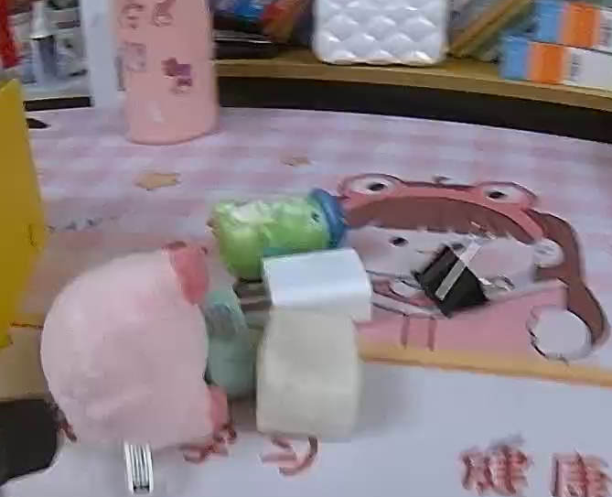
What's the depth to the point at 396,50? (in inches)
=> Around 25.1 inches.
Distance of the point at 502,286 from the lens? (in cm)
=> Around 37.9 centimetres.
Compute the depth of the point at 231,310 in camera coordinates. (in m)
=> Around 0.358 metres.
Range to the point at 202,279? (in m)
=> Around 0.268 metres.
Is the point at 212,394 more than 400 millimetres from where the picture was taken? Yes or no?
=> No.
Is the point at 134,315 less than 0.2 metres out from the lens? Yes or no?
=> No.
